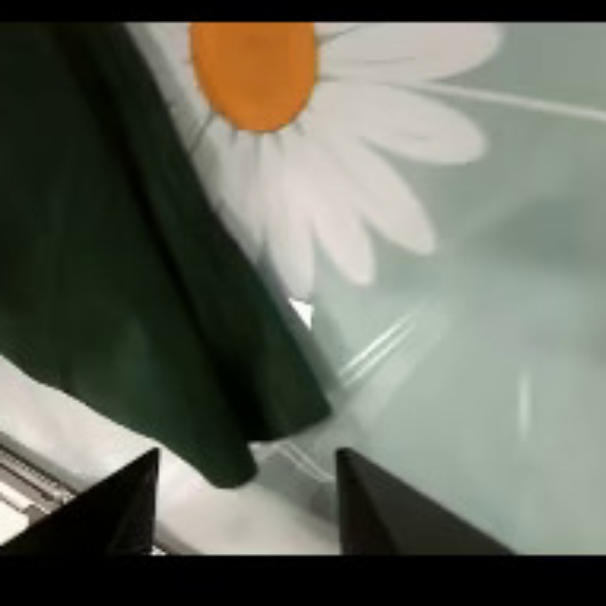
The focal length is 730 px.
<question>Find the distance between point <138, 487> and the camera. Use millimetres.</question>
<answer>Approximately 159 mm.</answer>
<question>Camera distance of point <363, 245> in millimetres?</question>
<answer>Roughly 179 mm.</answer>
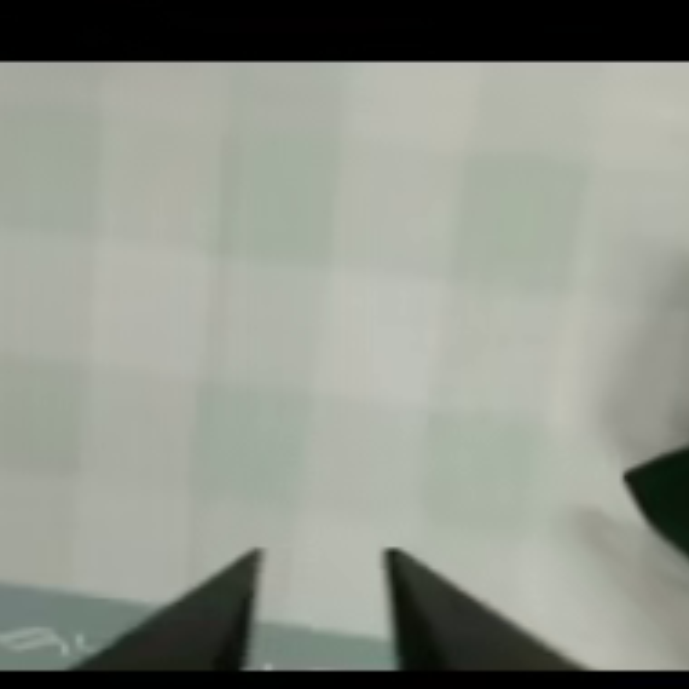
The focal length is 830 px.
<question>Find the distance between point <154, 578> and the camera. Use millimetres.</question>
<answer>Approximately 304 mm.</answer>
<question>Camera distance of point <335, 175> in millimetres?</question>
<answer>Roughly 285 mm.</answer>
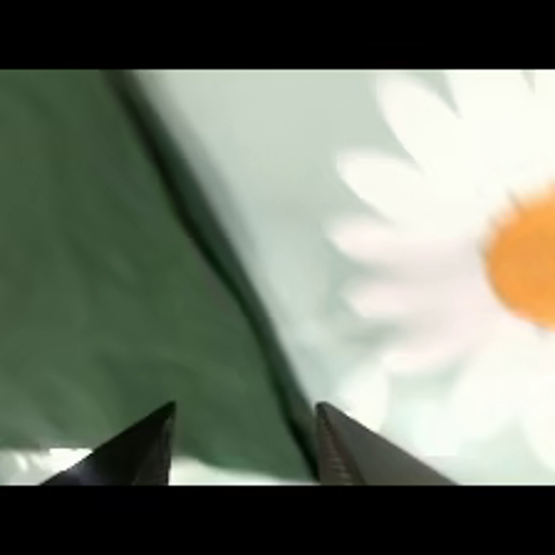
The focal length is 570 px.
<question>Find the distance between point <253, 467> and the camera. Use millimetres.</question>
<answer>Approximately 247 mm.</answer>
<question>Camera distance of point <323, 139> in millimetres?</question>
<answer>Roughly 156 mm.</answer>
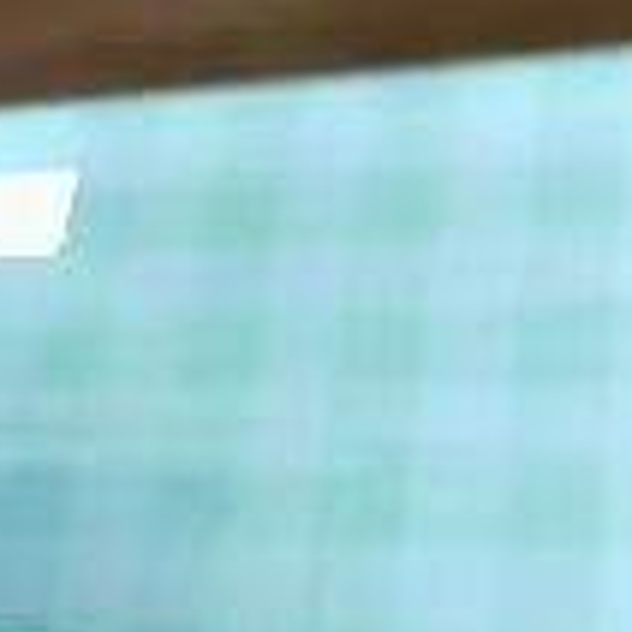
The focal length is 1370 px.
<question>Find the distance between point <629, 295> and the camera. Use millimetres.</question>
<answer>Approximately 620 mm.</answer>
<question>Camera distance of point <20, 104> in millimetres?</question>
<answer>Roughly 765 mm.</answer>
